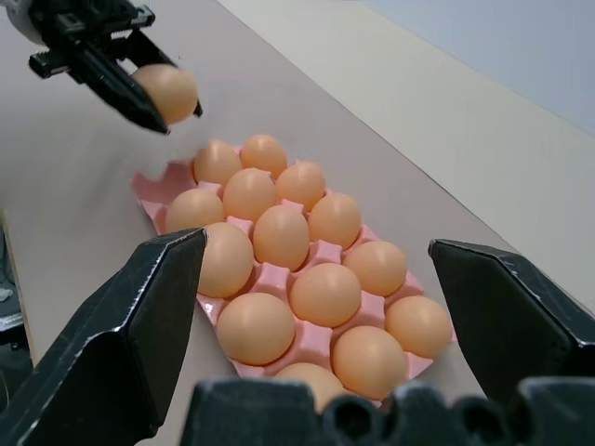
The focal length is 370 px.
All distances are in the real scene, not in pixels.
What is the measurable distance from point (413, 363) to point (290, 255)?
0.319ft

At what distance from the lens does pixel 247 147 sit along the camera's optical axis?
0.32m

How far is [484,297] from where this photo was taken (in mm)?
77

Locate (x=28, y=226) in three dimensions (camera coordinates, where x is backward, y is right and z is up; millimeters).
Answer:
(-265, -193, -3)

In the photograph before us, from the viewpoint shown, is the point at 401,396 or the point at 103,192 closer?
the point at 401,396

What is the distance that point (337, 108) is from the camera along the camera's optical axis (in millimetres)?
487

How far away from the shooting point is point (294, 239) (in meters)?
0.24

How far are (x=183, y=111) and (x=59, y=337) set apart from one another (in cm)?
24.4

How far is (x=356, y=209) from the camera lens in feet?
0.90

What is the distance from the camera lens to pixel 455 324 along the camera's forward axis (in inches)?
3.58

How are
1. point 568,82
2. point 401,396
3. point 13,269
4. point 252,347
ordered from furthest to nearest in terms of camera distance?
point 568,82
point 13,269
point 252,347
point 401,396

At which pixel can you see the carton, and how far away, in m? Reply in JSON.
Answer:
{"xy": [152, 191], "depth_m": 0.290}

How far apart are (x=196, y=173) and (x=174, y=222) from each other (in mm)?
65

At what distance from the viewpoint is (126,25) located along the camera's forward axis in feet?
0.86

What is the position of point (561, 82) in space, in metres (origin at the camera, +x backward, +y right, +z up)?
(-0.569, 0.420, 0.219)

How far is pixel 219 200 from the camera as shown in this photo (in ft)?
0.88

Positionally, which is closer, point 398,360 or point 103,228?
point 398,360
